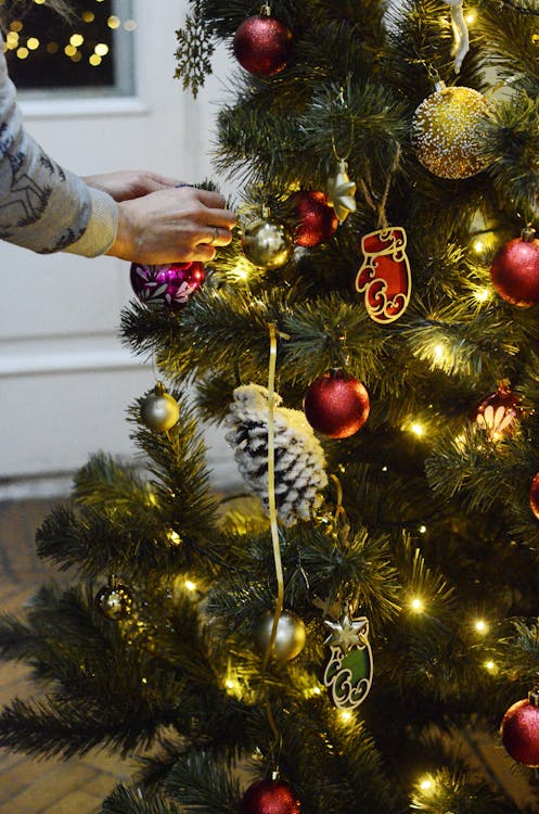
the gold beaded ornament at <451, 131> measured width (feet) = 0.3
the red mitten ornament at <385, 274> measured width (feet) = 0.2
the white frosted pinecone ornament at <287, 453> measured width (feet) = 0.3
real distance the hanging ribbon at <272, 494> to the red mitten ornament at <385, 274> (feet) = 0.9
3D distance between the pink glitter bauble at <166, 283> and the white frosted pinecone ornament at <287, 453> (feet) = 0.8
